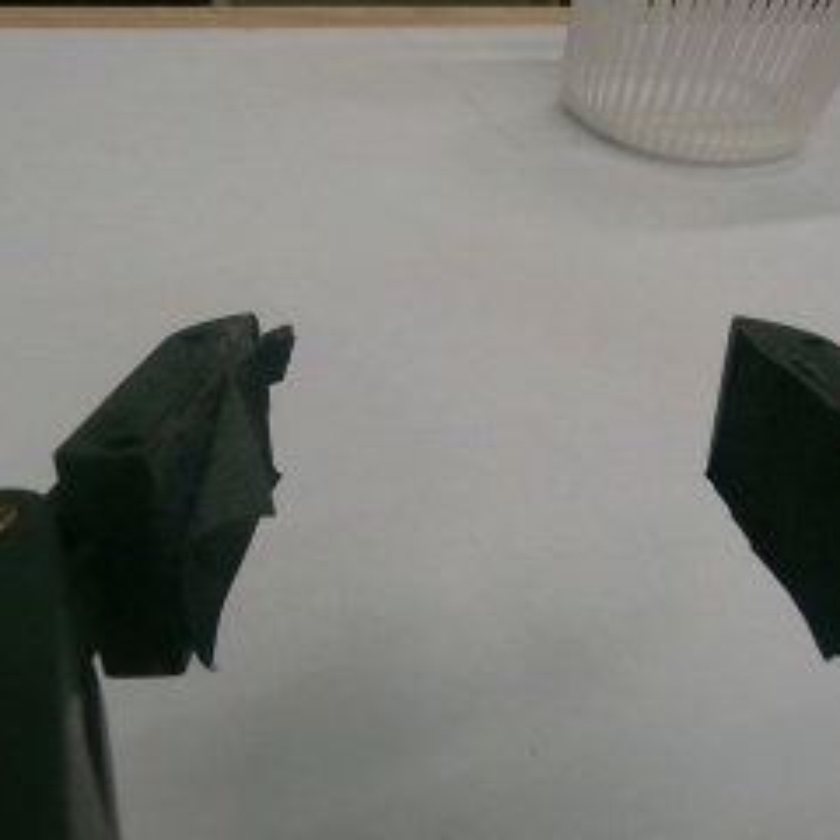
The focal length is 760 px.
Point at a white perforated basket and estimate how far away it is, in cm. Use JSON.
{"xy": [698, 78], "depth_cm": 31.0}
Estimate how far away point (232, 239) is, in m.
0.250
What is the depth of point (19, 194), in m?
0.252
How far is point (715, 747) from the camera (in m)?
0.146
